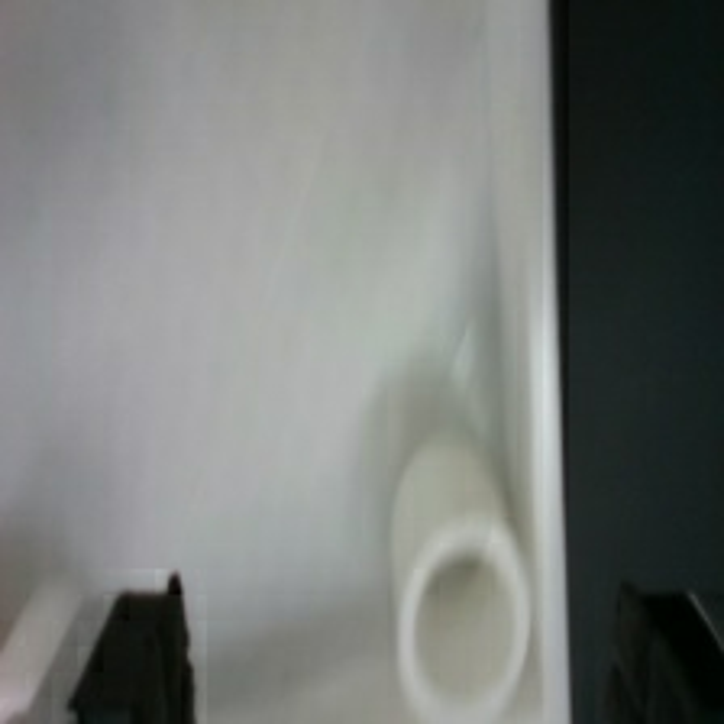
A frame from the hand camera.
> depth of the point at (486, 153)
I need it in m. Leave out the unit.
0.141
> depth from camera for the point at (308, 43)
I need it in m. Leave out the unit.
0.133
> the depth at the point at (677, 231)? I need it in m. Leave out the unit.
0.149
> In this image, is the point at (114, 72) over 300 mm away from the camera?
No
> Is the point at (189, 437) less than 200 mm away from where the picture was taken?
Yes
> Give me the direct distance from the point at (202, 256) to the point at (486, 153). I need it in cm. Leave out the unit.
8.0
